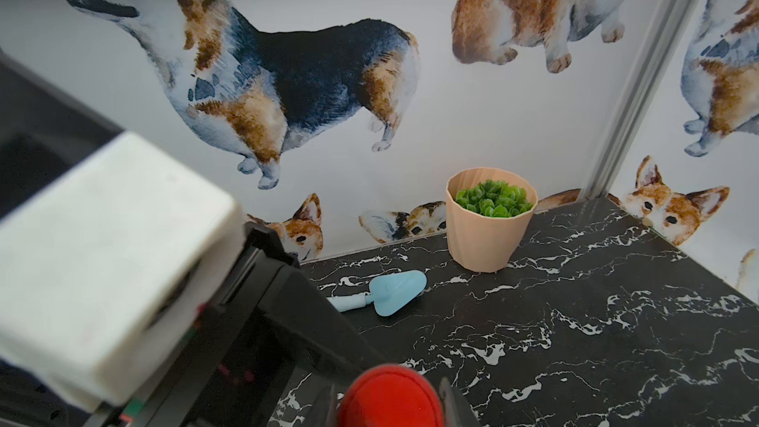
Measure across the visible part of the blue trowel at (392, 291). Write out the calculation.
Real size ~ 12.2 cm
Edges: (350, 310), (426, 277)
Size in pixels = sqrt((426 - 350)**2 + (310 - 277)**2) = 83 px
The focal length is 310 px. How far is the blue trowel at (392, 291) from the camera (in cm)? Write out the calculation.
Depth = focal length * real size / size in pixels = 310 * 12.2 / 83 = 45.6 cm
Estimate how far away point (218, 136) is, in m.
0.435
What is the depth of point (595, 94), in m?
0.555
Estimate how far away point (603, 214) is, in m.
0.603
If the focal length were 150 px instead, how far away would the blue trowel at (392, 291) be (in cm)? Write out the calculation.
Depth = focal length * real size / size in pixels = 150 * 12.2 / 83 = 22.0 cm
